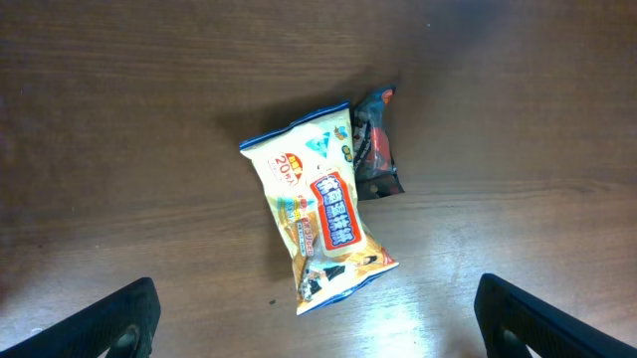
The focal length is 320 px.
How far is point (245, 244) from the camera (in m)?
0.39
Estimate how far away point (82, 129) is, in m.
0.33
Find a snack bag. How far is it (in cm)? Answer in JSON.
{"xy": [302, 155], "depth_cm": 35.9}
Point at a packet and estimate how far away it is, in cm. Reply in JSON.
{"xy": [374, 168], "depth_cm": 38.3}
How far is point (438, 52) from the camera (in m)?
0.42
